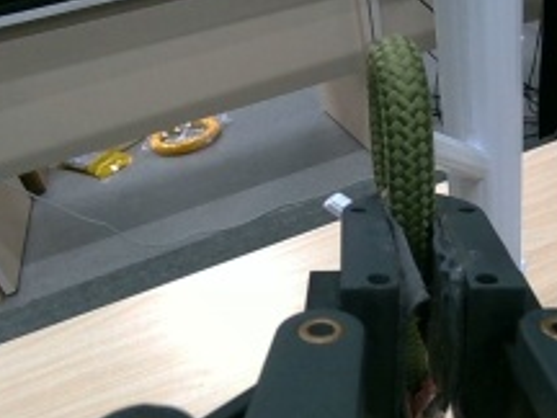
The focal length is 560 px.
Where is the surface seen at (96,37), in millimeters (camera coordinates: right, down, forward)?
(-423, -407, 1395)

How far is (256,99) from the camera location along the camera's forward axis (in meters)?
1.61

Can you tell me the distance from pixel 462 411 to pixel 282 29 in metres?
1.54

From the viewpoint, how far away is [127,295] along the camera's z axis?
5.019 ft

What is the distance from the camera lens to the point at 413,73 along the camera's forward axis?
0.307 ft

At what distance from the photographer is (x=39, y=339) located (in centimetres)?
43.1

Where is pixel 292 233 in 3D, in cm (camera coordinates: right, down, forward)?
(4.5, 6.9, 160.1)

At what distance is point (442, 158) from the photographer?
0.13 metres

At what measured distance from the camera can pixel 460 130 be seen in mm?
133

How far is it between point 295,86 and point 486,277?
5.251 ft

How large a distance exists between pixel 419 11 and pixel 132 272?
1097 mm

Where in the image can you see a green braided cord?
(400,145)

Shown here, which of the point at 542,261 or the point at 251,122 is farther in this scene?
the point at 251,122

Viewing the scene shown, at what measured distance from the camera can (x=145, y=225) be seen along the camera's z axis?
1.81 meters

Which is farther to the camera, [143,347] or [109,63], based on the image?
[109,63]

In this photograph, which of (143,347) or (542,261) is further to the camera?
(143,347)

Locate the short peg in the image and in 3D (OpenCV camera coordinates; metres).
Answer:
[462, 158], at (0.045, -0.012, 0.132)

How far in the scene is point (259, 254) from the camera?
0.45 m

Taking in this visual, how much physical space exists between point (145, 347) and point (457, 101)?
31.9cm
